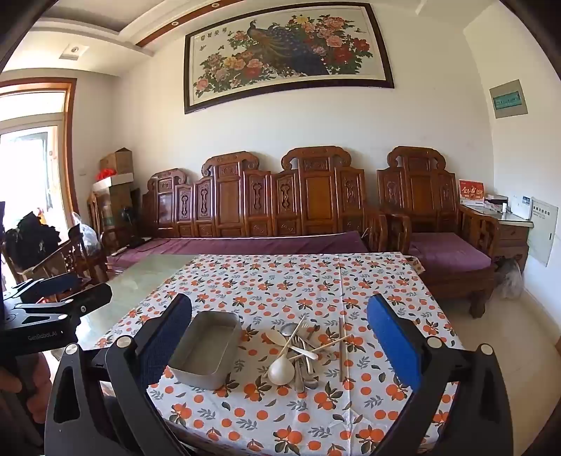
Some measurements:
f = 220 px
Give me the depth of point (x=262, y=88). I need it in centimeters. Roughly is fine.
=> 145
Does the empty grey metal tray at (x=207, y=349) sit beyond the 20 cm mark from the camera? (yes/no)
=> Yes.
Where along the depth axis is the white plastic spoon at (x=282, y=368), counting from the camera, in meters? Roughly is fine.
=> 0.37
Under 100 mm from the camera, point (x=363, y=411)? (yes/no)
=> No.
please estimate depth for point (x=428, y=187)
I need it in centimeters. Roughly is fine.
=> 134
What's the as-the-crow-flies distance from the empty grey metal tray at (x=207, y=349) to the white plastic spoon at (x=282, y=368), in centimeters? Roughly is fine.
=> 20
